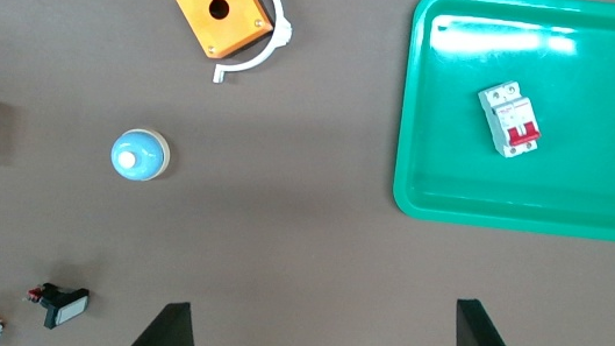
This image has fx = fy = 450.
| forward TCP travel left to the green tray at (421, 97) | 37cm |
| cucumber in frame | nope |
